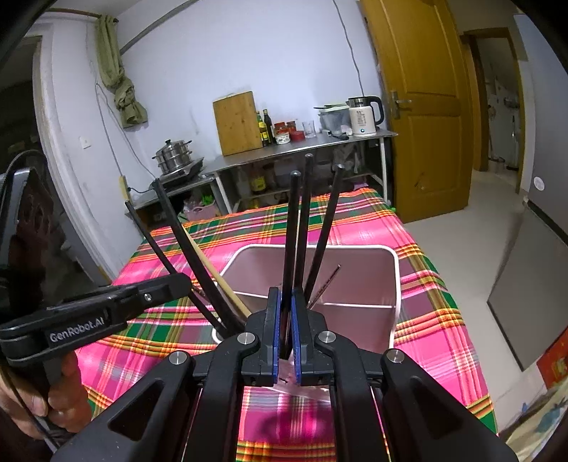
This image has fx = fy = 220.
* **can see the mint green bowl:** 0
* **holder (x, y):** [396, 271]
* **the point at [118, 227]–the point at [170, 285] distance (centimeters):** 147.2
